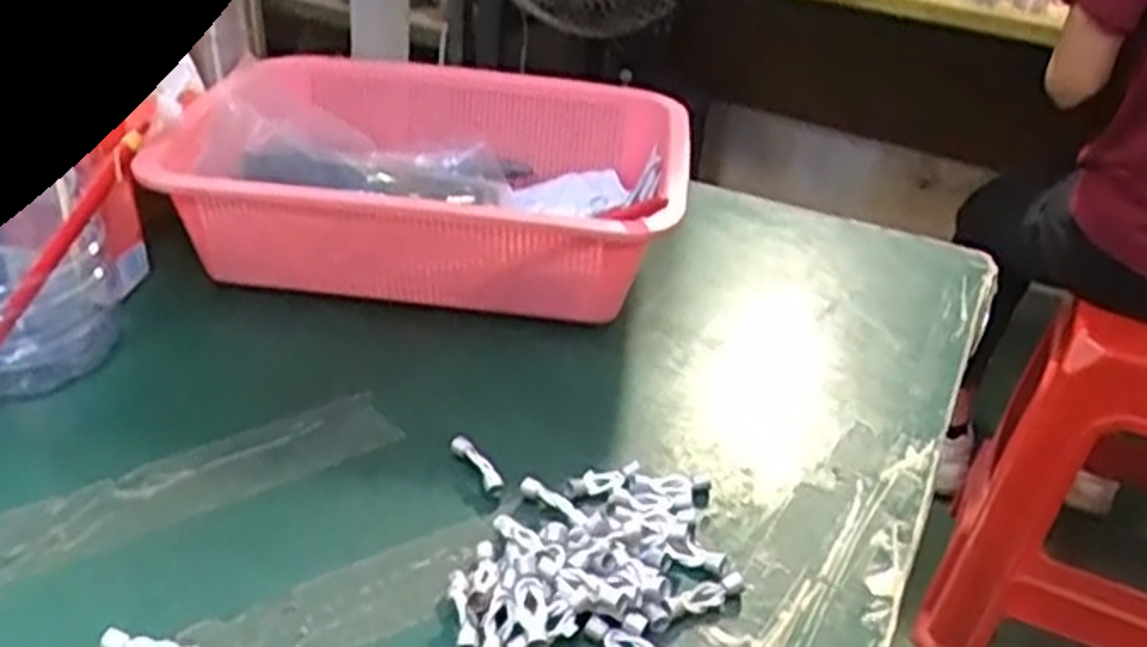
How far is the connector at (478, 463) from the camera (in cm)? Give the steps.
Edge pixels: (454, 436), (499, 492)
True span ≈ 3.3 cm
Span in the image = √((499 − 454)² + (492 − 436)²) = 72 px
Focal length ≈ 1010 px
Depth = focal length × true span ÷ span in the image = 1010 × 3.3 ÷ 72 = 46.3 cm
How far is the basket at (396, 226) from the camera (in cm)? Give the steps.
Edge pixels: (142, 152), (685, 212)
True span ≈ 33.9 cm
Span in the image = √((685 − 142)² + (212 − 152)²) = 546 px
Depth = focal length × true span ÷ span in the image = 1010 × 33.9 ÷ 546 = 62.7 cm
